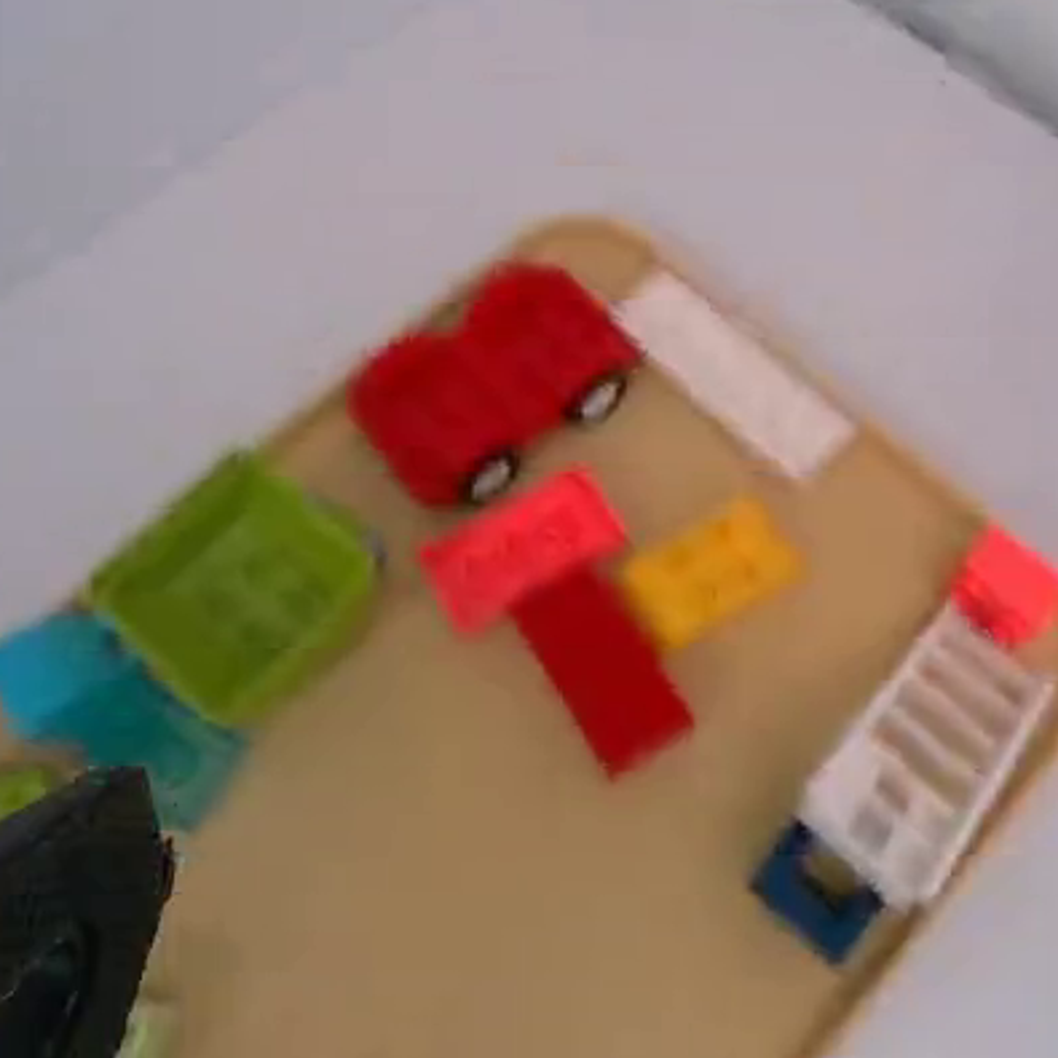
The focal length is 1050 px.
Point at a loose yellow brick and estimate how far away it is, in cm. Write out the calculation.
Pixel: (713, 569)
Endpoints: (639, 613), (778, 534)
Size in the image = √((778 - 639)² + (613 - 534)²) = 160 px
Physical size ≈ 5.4 cm
Distance = focal length · physical size / size in the image = 1050 · 5.4 / 160 = 35.4 cm
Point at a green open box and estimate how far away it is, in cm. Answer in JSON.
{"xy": [239, 587], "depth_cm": 33.9}
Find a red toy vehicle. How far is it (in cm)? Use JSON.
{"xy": [491, 379], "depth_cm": 36.9}
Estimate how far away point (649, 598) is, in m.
0.341
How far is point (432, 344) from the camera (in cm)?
37.1
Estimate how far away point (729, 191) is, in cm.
44.2
